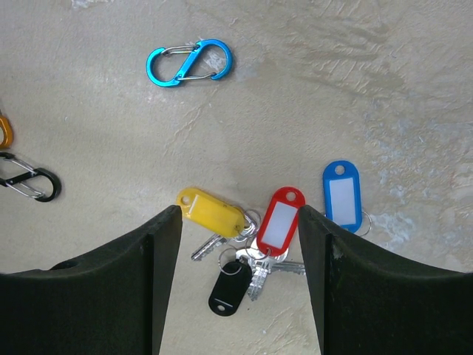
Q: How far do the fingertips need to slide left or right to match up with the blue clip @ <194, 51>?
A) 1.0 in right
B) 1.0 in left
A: B
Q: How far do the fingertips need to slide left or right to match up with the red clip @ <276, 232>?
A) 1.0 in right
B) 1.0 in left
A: A
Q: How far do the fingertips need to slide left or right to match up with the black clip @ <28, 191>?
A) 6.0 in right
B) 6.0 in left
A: B
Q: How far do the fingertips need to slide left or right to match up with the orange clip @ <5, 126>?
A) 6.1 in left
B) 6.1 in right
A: A
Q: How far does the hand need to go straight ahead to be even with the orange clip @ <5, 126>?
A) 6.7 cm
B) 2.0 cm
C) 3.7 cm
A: A
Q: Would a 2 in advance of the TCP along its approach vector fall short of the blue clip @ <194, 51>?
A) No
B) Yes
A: B
